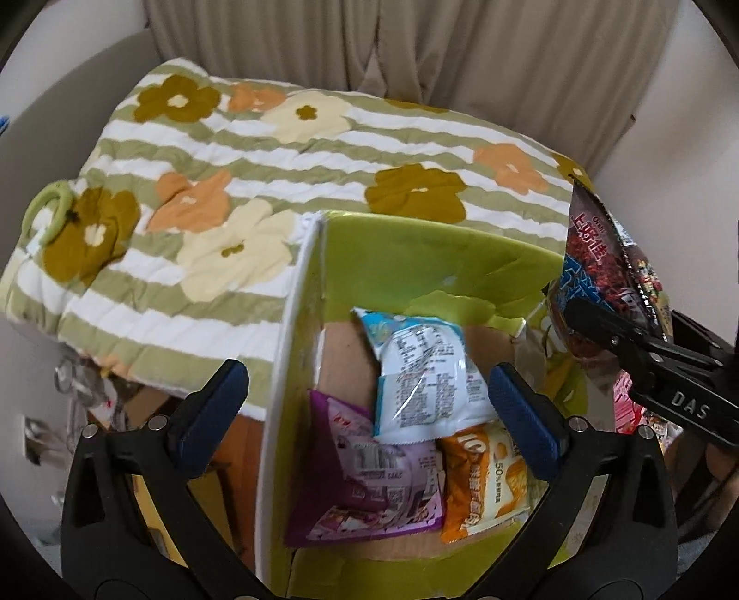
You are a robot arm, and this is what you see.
For the surface at x=526, y=160 and the orange packet at x=484, y=480, which is farther from the camera?
Answer: the surface at x=526, y=160
For this photo, is the surface at x=235, y=364 or the white-and-blue packet closer to the camera?
Answer: the surface at x=235, y=364
Give a pixel on a purple packet, and its distance along the optical axis in centimetres.
Answer: x=365, y=484, 14.7 cm
Need depth of the surface at x=494, y=448 from the camera.
Answer: around 18.8 cm
Give the pixel coordinates of the open green cardboard box.
Answer: x=392, y=258
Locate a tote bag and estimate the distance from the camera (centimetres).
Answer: not visible
